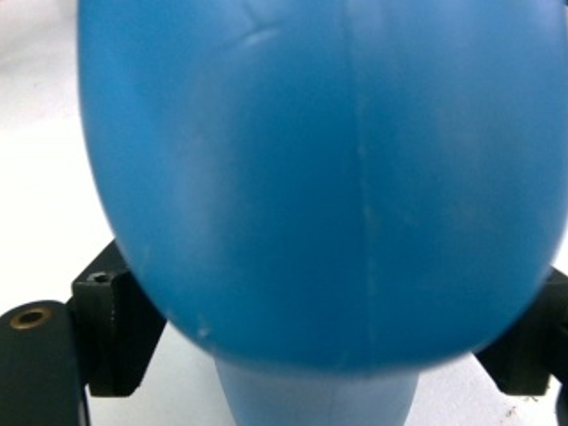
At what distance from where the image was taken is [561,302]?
73 millimetres

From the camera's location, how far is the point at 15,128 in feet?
0.993

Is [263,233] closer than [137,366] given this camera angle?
Yes

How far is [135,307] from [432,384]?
0.449 ft

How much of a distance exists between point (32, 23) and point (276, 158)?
0.539 meters

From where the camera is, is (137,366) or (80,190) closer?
(137,366)

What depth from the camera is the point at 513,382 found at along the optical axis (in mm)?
76

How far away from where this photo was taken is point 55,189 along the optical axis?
0.832 ft

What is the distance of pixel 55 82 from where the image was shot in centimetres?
34.6

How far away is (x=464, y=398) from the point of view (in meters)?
0.160

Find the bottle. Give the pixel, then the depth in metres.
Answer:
(327, 178), 0.048 metres

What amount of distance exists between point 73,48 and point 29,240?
25.8cm

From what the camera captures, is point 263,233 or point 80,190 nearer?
point 263,233

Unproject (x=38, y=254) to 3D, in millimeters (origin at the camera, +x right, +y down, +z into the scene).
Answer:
(-144, 24, 218)

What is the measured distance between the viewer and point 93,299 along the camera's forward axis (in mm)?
69

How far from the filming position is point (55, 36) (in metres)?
0.413

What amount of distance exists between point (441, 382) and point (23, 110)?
36.4 centimetres

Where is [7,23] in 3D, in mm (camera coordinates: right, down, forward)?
(-332, -228, 447)
